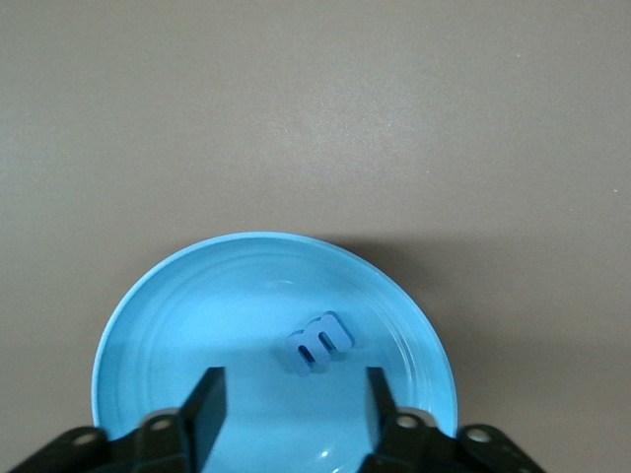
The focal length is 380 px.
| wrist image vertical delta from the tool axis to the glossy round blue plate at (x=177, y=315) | 1.5cm up. |
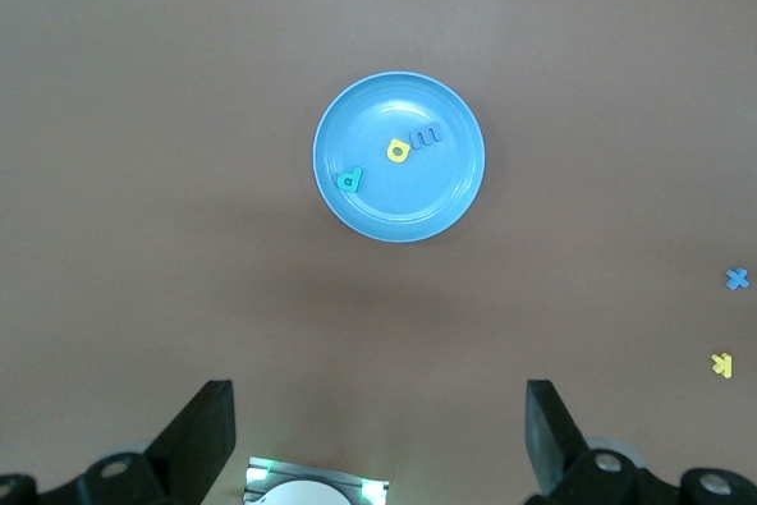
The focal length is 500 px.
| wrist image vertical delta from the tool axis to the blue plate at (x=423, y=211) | 1.5cm up. |
